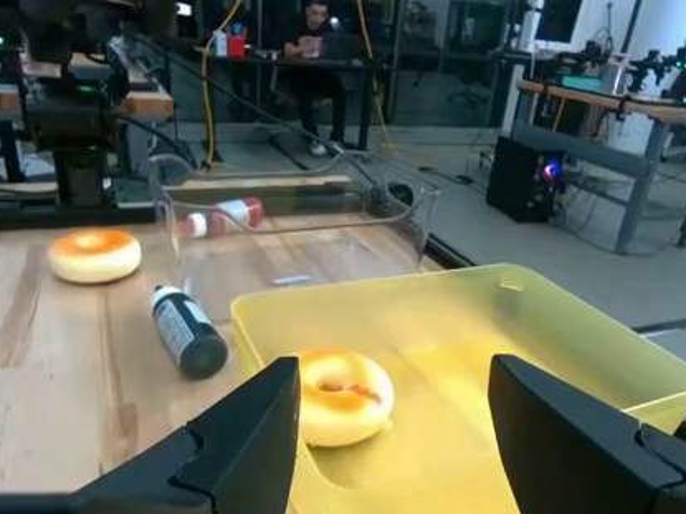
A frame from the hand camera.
Q: distance camera the donut at (346, 385)
1) 0.745 m
2) 1.549 m
3) 0.172 m
4) 0.358 m
A: 4
Q: distance camera the small dark bottle
1) 1.075 m
2) 0.372 m
3) 0.633 m
4) 1.827 m
A: 2
Q: need width of the small dark bottle
1) 0.120 m
2) 0.223 m
3) 0.065 m
4) 0.035 m
A: 4
Q: Based on this photo, what's the distance between the donut at (346, 385) and the small dark bottle at (195, 344)?
1) 0.043 m
2) 0.108 m
3) 0.068 m
A: 2
